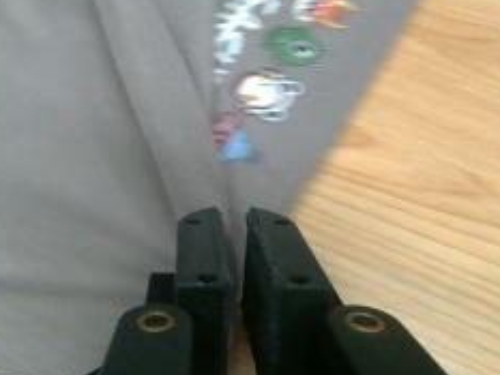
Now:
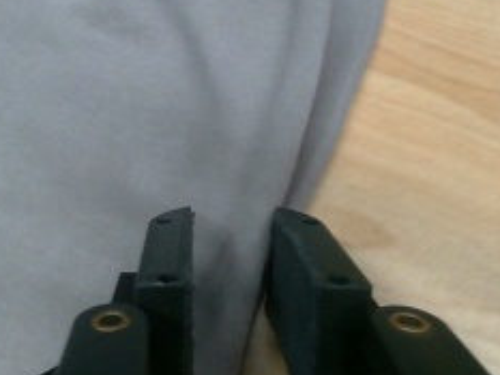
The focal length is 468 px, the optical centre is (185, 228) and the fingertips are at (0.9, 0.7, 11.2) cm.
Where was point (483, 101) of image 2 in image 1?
[442, 43]
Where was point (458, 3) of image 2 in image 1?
out of view
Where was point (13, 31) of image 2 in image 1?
out of view
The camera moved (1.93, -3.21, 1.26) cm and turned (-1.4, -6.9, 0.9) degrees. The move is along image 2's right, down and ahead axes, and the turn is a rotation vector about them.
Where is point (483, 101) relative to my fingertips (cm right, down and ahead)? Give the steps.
Same point in image 1: (442, 43)
Lens distortion: small
With the camera's turn undone = (442, 43) rotated by (1.4, 6.9, -0.9) degrees = (521, 9)
Parallax in y = 9 - 101 = -92 px
Pixels from centre = 9 - 228 = -219 px
Depth = (focal length · move down - pixels from centre · move ahead) / parallax = (468 · (-3.21) - (-219) · 1.26) / (-92) = (-1502.28 - (-275.94)) / (-92) = -1226.34 / (-92) = 13.3 cm
Right of the camera ≈ 8.6 cm
Down from the camera ≈ -3.7 cm
From the fingertips = (right, down, depth) - fingertips = (8.6, -3.7, 13.3) - (0.9, 0.7, 11.2) = (7.7, -4.4, 2.1) cm
Between the fingers? no
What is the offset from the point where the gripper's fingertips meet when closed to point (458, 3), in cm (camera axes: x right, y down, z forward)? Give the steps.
Same point in image 1: out of view, so can't triangulate
Depth by eye ≈ 14.8 cm
Right of the camera = (x - centre x) · depth / focal length = (458 - 185) · 14.8 / 468 = 8.6 cm
Down from the camera = (y - centre y) · depth / focal length = (3 - 228) · 14.8 / 468 = -7.1 cm
From the fingertips = (right, down, depth) - fingertips = (8.6, -7.1, 14.8) - (0.9, 0.7, 11.2) = (7.7, -7.8, 3.6) cm
Between the fingers? no
